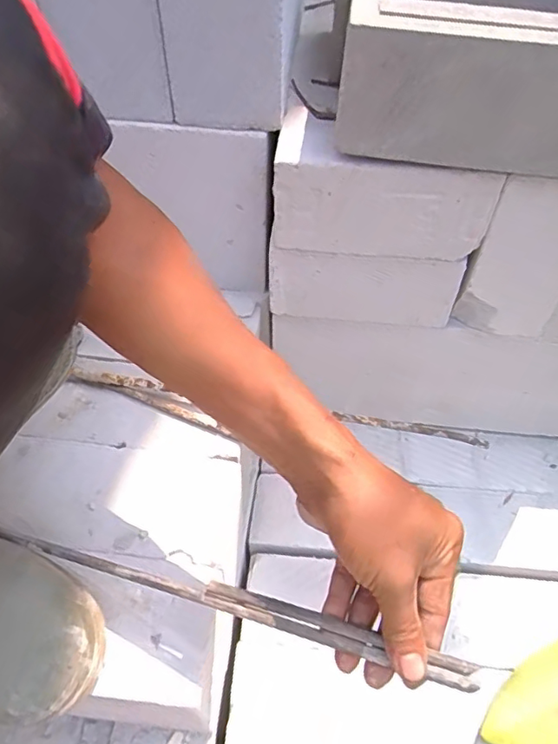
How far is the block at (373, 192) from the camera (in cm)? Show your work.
Edge pixels: (274, 156), (487, 230)
Physical size ≈ 21.8 cm
Size in pixels = √((487 − 274)² + (230 − 156)²) = 225 px
Focal length ≈ 540 px
Depth = focal length × physical size ÷ size in pixels = 540 × 21.8 ÷ 225 = 52.3 cm
